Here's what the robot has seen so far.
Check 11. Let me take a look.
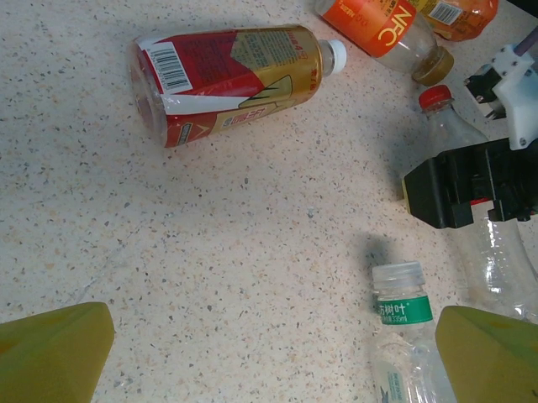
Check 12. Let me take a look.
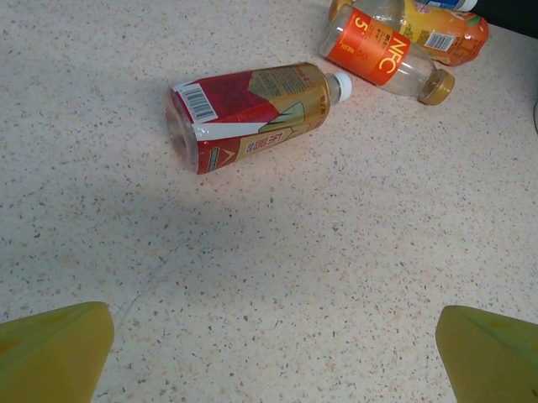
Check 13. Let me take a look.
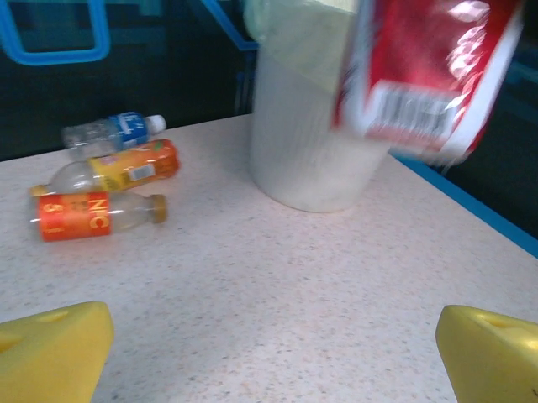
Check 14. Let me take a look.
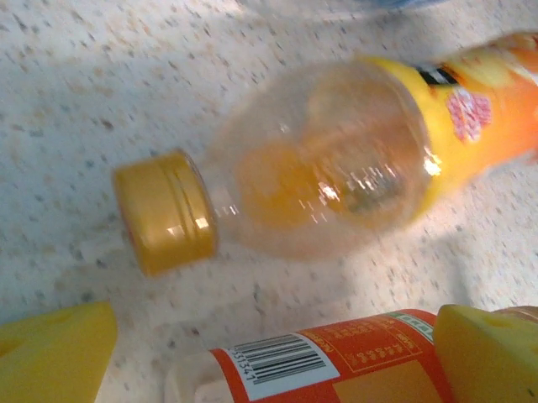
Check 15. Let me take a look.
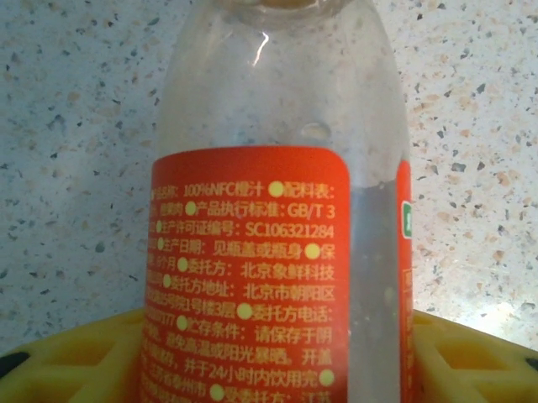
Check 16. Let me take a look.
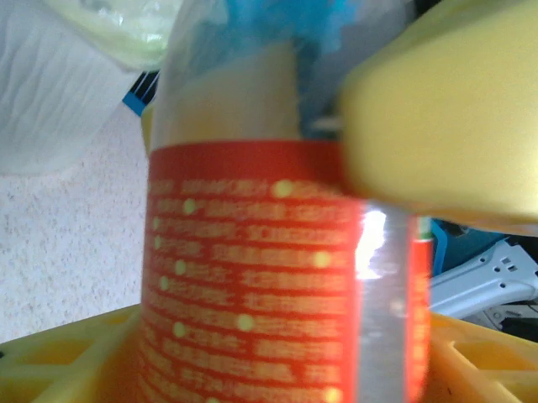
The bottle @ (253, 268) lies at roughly five centimetres from the camera.
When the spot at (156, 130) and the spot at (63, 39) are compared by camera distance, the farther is the spot at (63, 39).
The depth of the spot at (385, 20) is five centimetres.
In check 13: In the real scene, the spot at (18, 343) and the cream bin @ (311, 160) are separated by forty-three centimetres, point to point.
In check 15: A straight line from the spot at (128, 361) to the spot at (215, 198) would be four centimetres long.
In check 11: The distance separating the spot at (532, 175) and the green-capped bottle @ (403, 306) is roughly thirteen centimetres.
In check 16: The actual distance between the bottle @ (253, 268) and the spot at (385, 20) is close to four centimetres.
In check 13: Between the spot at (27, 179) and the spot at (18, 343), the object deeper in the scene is the spot at (27, 179).
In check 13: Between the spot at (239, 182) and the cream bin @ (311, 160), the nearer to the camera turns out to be the cream bin @ (311, 160).
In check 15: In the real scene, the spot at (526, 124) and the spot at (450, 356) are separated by nine centimetres, point to point.
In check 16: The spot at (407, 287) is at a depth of five centimetres.
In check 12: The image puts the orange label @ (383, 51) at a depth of thirty-five centimetres.
